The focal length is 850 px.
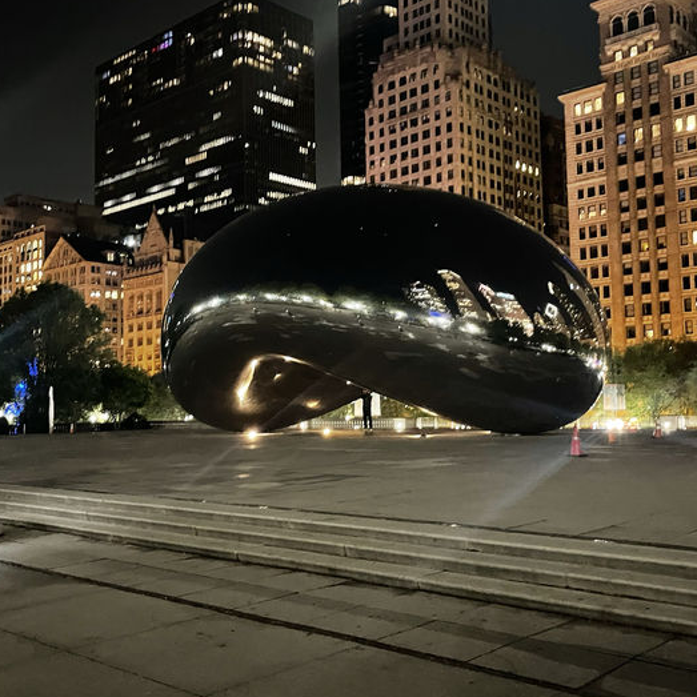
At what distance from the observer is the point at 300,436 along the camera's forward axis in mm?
33962

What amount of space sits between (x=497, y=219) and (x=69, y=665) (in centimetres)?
1218

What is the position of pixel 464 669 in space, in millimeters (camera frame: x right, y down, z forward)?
(748, 2072, 5586)

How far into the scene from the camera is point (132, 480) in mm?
16116

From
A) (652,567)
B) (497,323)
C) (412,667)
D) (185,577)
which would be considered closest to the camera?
(412,667)

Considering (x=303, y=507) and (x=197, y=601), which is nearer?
(x=197, y=601)

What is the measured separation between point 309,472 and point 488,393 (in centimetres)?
385

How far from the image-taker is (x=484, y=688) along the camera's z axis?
206 inches

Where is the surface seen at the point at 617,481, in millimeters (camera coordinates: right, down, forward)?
(4219, 2087, 13479)

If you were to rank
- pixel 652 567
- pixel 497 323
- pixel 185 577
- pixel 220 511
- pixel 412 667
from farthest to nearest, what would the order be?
pixel 497 323, pixel 220 511, pixel 185 577, pixel 652 567, pixel 412 667

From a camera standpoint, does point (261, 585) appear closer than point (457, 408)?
Yes

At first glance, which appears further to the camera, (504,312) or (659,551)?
(504,312)

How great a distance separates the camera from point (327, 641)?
632 cm

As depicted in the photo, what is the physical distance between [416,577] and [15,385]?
64.4 meters

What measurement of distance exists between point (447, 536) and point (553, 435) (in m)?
24.5

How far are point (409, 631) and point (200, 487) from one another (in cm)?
835

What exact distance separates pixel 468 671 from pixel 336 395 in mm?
16056

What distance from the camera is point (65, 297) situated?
69379 mm

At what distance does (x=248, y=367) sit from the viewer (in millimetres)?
17466

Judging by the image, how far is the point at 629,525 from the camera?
29.5 feet

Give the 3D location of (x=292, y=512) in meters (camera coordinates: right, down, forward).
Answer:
(-0.70, 2.04, 10.71)

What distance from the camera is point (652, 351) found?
249 ft

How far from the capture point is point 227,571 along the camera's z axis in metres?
8.97
